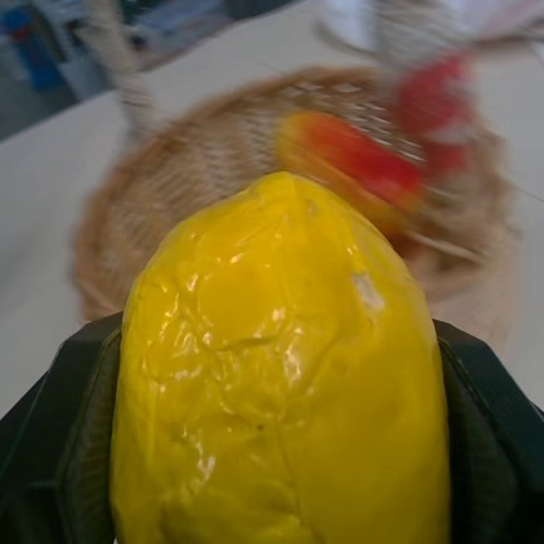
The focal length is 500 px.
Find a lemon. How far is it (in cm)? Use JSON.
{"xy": [281, 437], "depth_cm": 6.0}
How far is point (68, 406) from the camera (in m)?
0.064
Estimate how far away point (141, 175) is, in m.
0.292
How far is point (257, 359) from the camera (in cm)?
6.3
